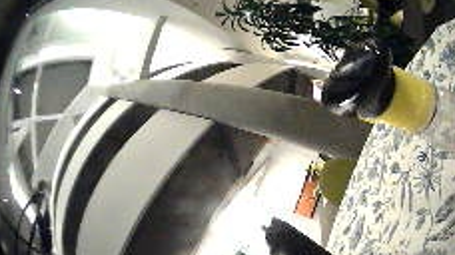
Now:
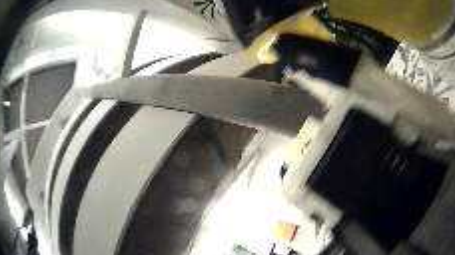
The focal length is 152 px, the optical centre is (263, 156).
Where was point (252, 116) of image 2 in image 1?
[266, 126]
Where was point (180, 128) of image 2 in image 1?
[196, 133]
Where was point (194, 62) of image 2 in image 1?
[211, 70]
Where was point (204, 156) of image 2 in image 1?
[217, 162]
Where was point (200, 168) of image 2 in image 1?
[213, 173]
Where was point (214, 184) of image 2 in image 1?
[224, 189]
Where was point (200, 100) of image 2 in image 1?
[216, 107]
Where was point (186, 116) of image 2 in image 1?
[202, 122]
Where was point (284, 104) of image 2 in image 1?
[299, 116]
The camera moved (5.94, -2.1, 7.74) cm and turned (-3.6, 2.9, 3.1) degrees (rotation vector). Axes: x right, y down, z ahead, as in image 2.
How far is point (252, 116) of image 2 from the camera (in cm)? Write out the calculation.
In image 1: (266, 126)
Lens distortion: small
Without the rotation = (266, 126) rotated by (3.6, -2.9, -3.1) degrees = (256, 116)
Shift in x = 256 - 252 = 4 px, too small to triangulate
Depth ≈ 176.5 cm
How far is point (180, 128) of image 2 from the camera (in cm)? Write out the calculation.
In image 1: (196, 133)
Lens distortion: too large to triangulate
Depth ≈ 192.9 cm
